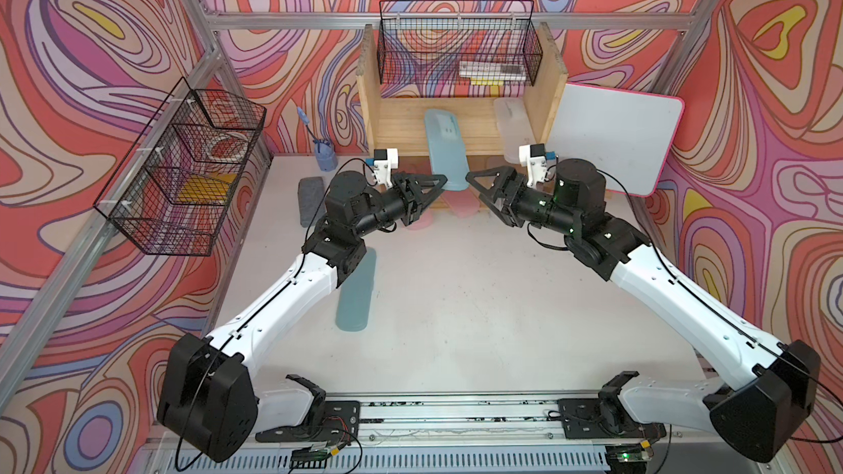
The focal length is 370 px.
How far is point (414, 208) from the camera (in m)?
0.658
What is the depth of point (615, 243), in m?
0.526
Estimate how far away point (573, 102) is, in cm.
101.0
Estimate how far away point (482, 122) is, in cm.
90.2
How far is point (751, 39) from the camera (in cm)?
77.3
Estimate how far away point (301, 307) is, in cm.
50.5
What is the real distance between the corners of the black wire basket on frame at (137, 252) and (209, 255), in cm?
13.0
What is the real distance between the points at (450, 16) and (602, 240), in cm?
64.4
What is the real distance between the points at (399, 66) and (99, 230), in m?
0.751
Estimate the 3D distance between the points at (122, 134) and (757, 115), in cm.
122.7
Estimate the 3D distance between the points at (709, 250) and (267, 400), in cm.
97.5
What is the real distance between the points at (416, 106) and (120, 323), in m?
0.752
